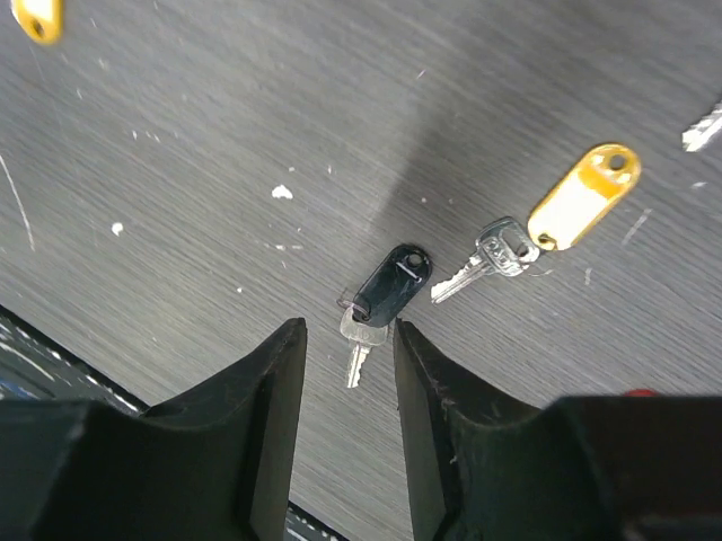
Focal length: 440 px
- Let me know the depth of the small silver key seen at <494, 256>. I need it in cm.
- 19.5 cm
- Where does the yellow tag seen at <605, 175> sit, left or right, with respect to the gripper?
- right
- how far forward must the claw go to be level with the yellow tag seen at <605, 175>
I need it in cm.
- 5.6 cm
- How far does the small silver key seen at <494, 256> sit to either side of the jaws? I need it in cm.
- 6.4 cm right
